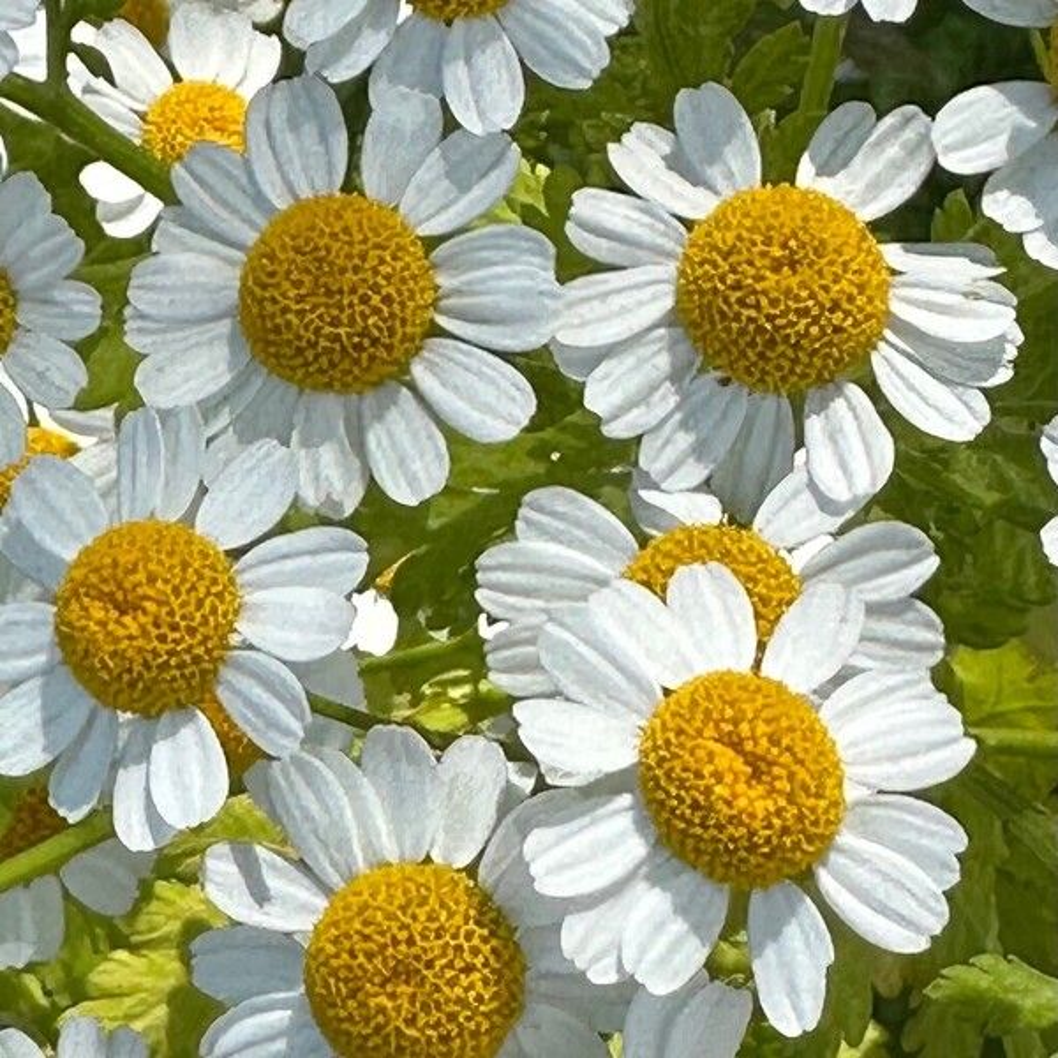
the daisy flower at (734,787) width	0.02 metres
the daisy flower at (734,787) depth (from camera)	0.12 metres
